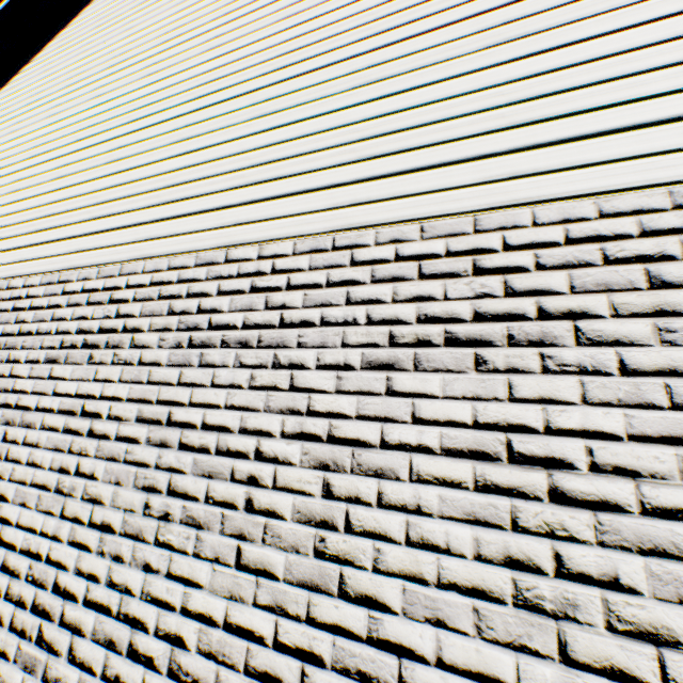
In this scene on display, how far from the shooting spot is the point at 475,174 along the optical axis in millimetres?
1790

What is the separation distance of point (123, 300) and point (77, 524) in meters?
1.46

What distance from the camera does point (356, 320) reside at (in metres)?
1.75

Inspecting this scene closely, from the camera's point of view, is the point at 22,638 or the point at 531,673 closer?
the point at 531,673

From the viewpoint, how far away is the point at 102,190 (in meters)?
3.17

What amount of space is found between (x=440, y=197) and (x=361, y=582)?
184 cm

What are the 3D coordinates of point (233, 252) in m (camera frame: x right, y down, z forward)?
(-0.72, -0.59, 2.26)

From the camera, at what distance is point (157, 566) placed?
170cm

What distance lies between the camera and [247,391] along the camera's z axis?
185 centimetres

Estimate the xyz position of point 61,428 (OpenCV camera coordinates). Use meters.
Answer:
(-1.88, 0.58, 2.29)

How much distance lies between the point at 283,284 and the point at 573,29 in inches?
83.7

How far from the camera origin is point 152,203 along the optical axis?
280 centimetres

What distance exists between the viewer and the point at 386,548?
1.36 m

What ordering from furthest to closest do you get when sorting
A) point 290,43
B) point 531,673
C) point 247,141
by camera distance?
point 290,43, point 247,141, point 531,673

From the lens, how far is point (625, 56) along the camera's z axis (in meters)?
1.71

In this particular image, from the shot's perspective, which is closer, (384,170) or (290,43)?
(384,170)

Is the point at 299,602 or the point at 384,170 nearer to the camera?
the point at 299,602

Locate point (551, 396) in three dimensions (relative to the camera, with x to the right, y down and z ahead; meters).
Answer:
(0.82, 0.21, 1.33)

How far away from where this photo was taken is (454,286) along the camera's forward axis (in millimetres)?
1627

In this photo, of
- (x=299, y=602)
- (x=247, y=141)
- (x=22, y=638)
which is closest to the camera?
(x=299, y=602)

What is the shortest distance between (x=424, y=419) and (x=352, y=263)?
921mm

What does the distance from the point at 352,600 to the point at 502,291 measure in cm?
143

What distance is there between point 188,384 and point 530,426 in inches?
70.1
